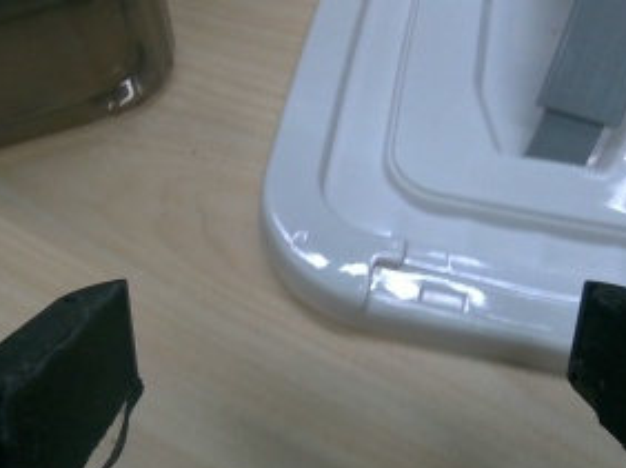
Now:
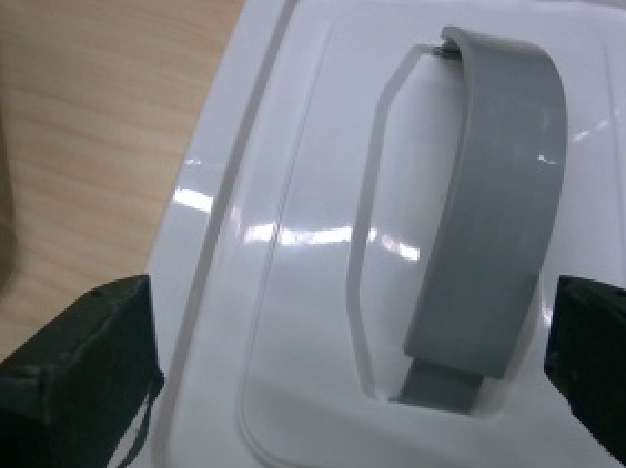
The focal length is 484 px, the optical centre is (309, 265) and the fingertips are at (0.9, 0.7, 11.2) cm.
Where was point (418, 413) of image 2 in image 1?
[542, 166]
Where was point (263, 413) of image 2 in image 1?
[411, 144]
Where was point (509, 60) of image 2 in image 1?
out of view
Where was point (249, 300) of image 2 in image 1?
[391, 68]
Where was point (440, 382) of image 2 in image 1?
[566, 132]
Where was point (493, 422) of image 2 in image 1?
[605, 176]
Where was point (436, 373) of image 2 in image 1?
[562, 125]
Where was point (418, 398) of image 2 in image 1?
[544, 149]
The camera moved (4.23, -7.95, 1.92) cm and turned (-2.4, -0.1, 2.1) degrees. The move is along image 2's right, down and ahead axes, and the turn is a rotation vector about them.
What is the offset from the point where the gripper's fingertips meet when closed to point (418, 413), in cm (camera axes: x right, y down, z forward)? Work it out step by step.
Same point in image 1: (542, 166)
Lens distortion: small
Without the rotation = (542, 166) rotated by (2.4, 0.1, -2.1) degrees = (541, 136)
Disparity in y = 136 - 413 = -277 px
Pixels from centre = 136 - 265 = -129 px
Depth = (focal length * move down - pixels from centre * move ahead) / disparity = (484 * (-7.95) - (-129) * 1.92) / (-277) = (-3847.8 - (-247.68)) / (-277) = -3600.12 / (-277) = 13.0 cm
Right of the camera = (x - centre x) * depth / focal length = (418 - 309) * 13.0 / 484 = 2.9 cm
Down from the camera = (y - centre y) * depth / focal length = (413 - 265) * 13.0 / 484 = 4.0 cm
From the fingertips = (right, down, depth) - fingertips = (2.9, 4.0, 13.0) - (0.9, 0.7, 11.2) = (2.0, 3.3, 1.8) cm
Would closing now pinch that exact spot? no
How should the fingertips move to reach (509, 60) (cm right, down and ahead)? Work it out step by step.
Same point in image 1: out of view, so can't triangulate
Depth: about 12.1 cm
Right of the camera = (x - centre x) * depth / focal length = (509 - 309) * 12.1 / 484 = 5.0 cm
Down from the camera = (y - centre y) * depth / focal length = (60 - 265) * 12.1 / 484 = -5.1 cm
From the fingertips = (right, down, depth) - fingertips = (5.0, -5.1, 12.1) - (0.9, 0.7, 11.2) = (4.1, -5.8, 0.9) cm
Would closing now pinch that exact spot? no
